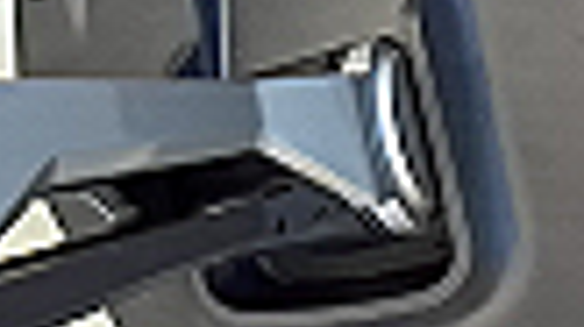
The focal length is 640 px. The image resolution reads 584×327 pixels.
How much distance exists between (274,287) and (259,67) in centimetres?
17.9

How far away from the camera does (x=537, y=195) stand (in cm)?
38.0

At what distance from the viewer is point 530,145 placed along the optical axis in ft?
1.256

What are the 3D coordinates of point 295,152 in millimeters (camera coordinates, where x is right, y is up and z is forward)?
(2, 5, 310)

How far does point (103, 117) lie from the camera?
22.6 centimetres

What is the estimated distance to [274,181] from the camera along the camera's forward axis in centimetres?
33.0

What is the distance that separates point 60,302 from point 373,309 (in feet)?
0.734

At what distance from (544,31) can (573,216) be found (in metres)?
0.115

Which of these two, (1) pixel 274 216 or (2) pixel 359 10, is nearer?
(1) pixel 274 216

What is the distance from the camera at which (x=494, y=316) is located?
39.1 centimetres

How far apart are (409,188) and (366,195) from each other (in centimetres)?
2.8

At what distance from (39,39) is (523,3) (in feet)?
1.515

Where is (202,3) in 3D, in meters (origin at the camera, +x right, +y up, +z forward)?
(-0.075, 0.137, 0.550)

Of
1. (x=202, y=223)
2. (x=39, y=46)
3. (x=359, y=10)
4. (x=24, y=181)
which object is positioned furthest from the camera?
(x=39, y=46)

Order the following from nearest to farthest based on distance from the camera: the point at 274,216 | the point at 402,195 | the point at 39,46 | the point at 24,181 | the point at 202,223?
the point at 24,181 → the point at 202,223 → the point at 274,216 → the point at 402,195 → the point at 39,46

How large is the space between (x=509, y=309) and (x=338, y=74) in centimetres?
17.8

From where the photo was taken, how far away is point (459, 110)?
390mm

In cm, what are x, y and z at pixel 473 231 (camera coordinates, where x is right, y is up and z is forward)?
(10.9, -4.1, 38.1)

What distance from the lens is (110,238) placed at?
0.810 ft

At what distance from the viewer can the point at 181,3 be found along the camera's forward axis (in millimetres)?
549

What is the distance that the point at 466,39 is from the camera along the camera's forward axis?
397mm

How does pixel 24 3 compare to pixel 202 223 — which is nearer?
pixel 202 223

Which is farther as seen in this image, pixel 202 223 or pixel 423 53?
pixel 423 53
